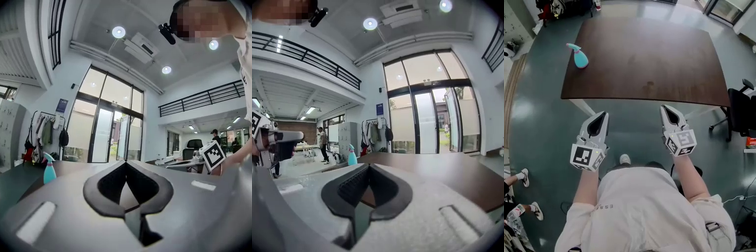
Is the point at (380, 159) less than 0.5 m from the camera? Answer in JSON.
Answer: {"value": false}
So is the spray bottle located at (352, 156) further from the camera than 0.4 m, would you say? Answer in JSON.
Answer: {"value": true}
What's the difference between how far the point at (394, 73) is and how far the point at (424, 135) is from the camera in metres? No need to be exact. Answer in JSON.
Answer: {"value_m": 0.5}
